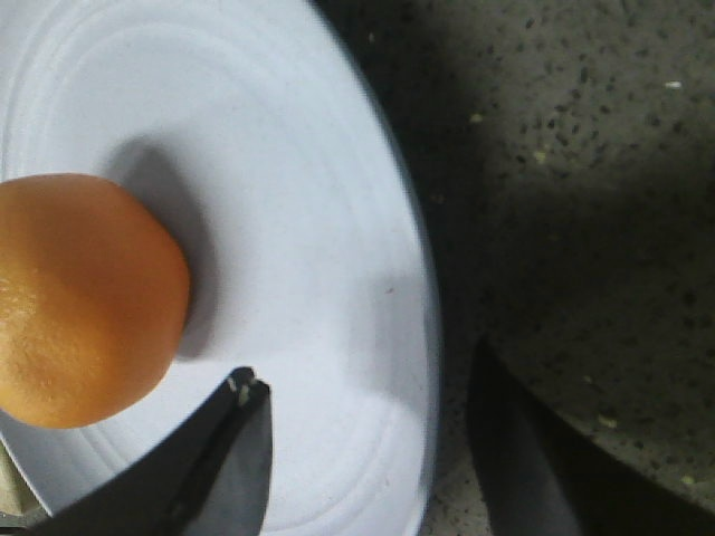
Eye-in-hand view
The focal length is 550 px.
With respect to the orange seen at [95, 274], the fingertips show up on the right side of the frame.
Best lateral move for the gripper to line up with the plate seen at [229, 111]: left.
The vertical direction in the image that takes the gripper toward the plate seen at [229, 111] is up.
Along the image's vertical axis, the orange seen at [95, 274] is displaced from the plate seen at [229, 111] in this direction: down.
